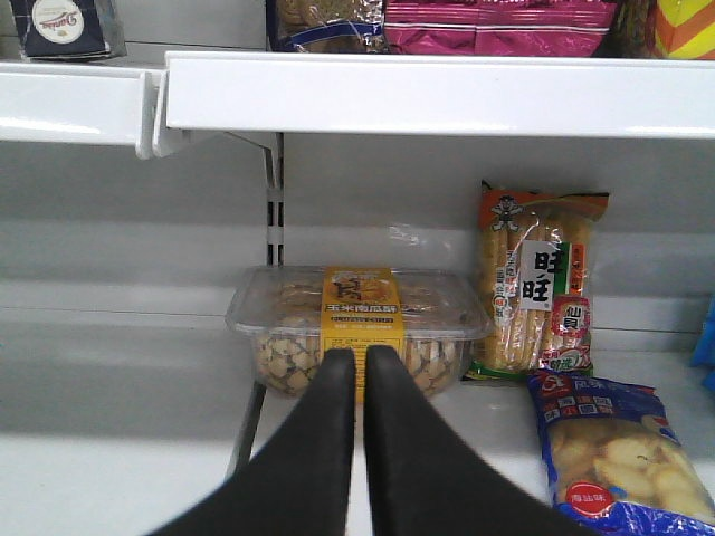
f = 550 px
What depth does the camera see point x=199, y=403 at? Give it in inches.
20.6 inches.

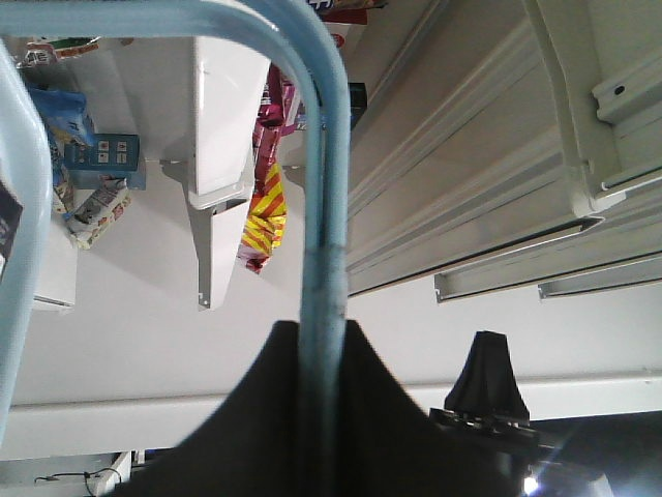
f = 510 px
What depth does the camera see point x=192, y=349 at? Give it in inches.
47.7 inches.

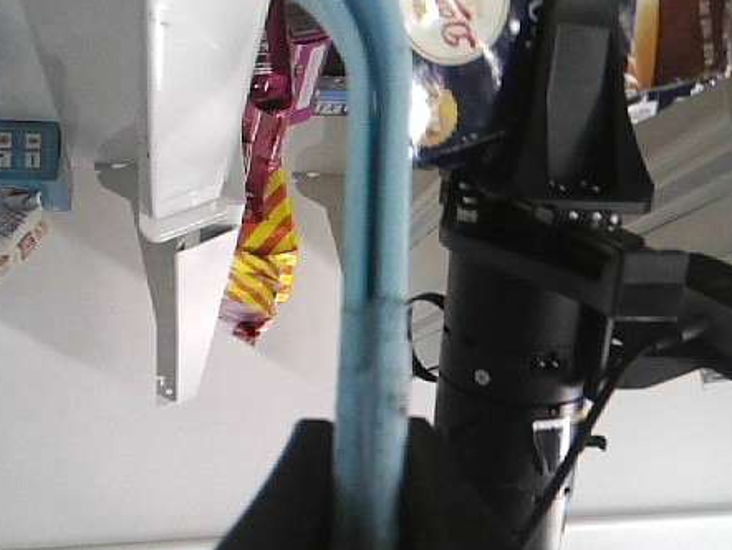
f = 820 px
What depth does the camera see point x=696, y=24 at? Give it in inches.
12.2 inches.

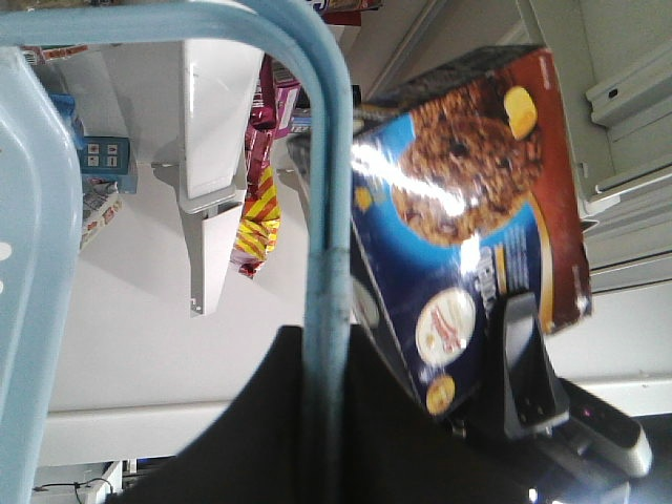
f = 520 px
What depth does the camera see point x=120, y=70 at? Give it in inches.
31.4 inches.

